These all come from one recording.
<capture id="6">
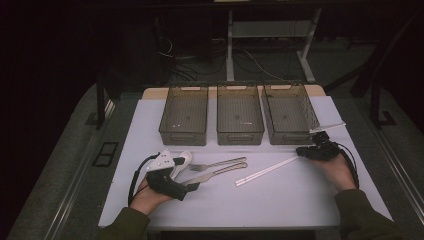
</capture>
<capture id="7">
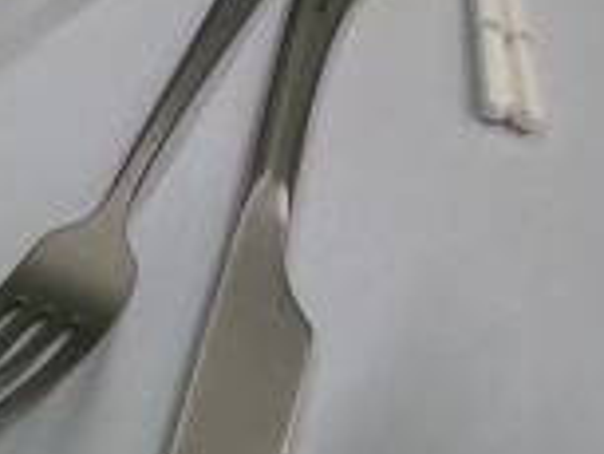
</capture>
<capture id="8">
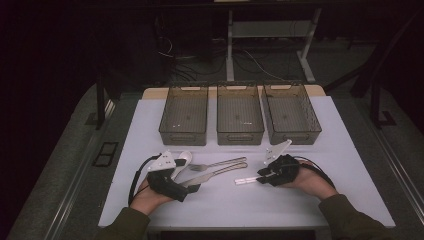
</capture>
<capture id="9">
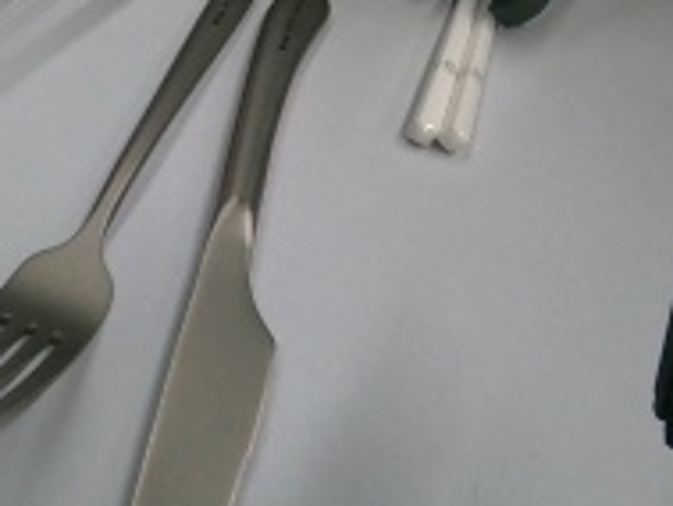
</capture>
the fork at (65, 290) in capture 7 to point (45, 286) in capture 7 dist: 0.4 cm
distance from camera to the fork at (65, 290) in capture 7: 17.0 cm
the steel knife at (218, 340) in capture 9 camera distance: 16.8 cm
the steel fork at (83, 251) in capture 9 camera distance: 17.4 cm
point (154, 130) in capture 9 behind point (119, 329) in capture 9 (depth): 3.8 cm
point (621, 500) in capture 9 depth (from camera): 17.2 cm
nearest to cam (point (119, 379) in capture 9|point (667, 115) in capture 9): point (119, 379) in capture 9
